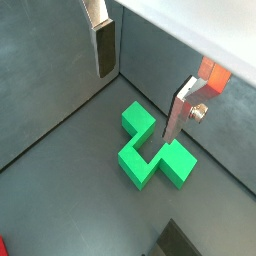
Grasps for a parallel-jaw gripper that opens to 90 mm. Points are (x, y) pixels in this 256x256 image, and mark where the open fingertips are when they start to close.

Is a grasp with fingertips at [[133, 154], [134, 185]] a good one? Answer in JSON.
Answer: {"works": false, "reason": "too_narrow"}

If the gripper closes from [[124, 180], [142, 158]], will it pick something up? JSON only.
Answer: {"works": true}

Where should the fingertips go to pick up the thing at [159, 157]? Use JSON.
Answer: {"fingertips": [[121, 142], [151, 149]]}

